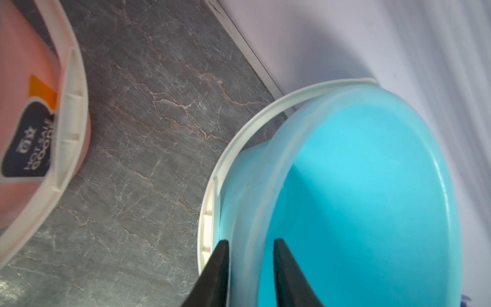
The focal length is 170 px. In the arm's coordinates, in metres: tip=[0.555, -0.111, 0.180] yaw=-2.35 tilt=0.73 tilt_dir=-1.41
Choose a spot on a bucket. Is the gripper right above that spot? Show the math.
Bucket: pixel (345, 188)
Going straight down, the gripper lands at: (217, 223)
Error right in the picture ≈ 0.132 m
Error up in the picture ≈ 0.022 m
Picture right, in the arm's axes = (cos(yaw), sin(yaw)) = (cos(-2.35), sin(-2.35)) = (-0.703, -0.711)
Picture up, in the arm's axes = (-sin(yaw), cos(yaw)) = (0.711, -0.703)
Move = error right * picture right + error up * picture up = 0.132 * (-0.703, -0.711) + 0.022 * (0.711, -0.703) = (-0.077, -0.109) m
New position = tip + move = (0.555, -0.111) + (-0.077, -0.109) = (0.478, -0.220) m
Distance to move = sqrt((-0.077)^2 + (-0.109)^2) = 0.133 m
Lined up (within 0.02 m)? 0.133 >= 0.02, so no
